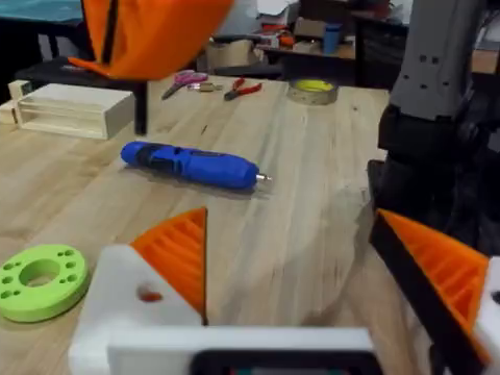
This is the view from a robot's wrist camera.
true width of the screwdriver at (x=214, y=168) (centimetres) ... 4
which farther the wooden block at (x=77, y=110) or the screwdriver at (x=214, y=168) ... wooden block
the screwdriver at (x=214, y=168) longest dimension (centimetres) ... 22
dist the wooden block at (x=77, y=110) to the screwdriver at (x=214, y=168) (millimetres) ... 297
